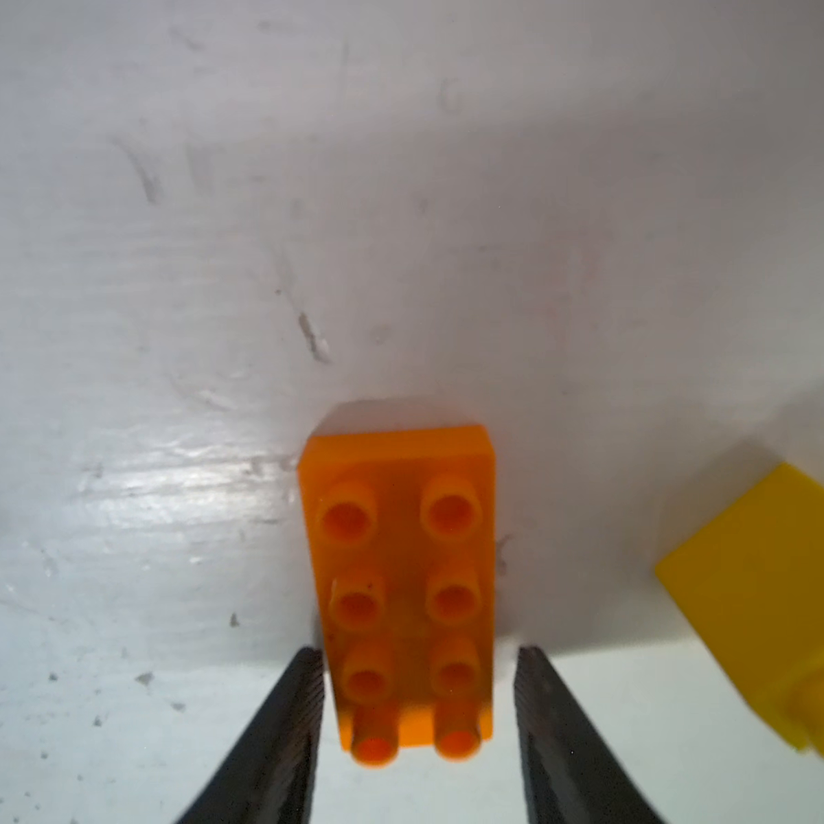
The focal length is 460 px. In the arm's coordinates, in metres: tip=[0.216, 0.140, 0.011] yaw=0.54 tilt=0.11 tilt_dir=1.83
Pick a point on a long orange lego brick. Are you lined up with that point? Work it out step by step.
Long orange lego brick: pixel (399, 571)
Going straight down, the gripper lands at: (417, 671)
Gap right in the image ≈ -0.003 m
Gap up in the image ≈ 0.028 m
Image right, in the arm's axes = (cos(yaw), sin(yaw)) = (cos(0.54), sin(0.54)) = (0.858, 0.514)
Image up, in the arm's axes = (-sin(yaw), cos(yaw)) = (-0.514, 0.858)
Move = gap right * image right + gap up * image up = -0.003 * (0.858, 0.514) + 0.028 * (-0.514, 0.858) = (-0.017, 0.022) m
Target = tip + move = (0.216, 0.140) + (-0.017, 0.022) = (0.199, 0.162) m
Length of the move = sqrt((-0.017)^2 + 0.022^2) = 0.028 m
Lined up (within 0.02 m)? 0.028 >= 0.02, so no
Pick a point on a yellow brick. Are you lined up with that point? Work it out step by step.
Yellow brick: pixel (809, 607)
Going straight down, the gripper lands at: (417, 671)
Gap right in the image ≈ 0.060 m
Gap up in the image ≈ 0.028 m
Image right, in the arm's axes = (cos(yaw), sin(yaw)) = (cos(0.54), sin(0.54)) = (0.858, 0.514)
Image up, in the arm's axes = (-sin(yaw), cos(yaw)) = (-0.514, 0.858)
Move = gap right * image right + gap up * image up = 0.060 * (0.858, 0.514) + 0.028 * (-0.514, 0.858) = (0.037, 0.055) m
Target = tip + move = (0.216, 0.140) + (0.037, 0.055) = (0.253, 0.195) m
Length of the move = sqrt(0.037^2 + 0.055^2) = 0.066 m
Lined up (within 0.02 m)? 0.066 >= 0.02, so no
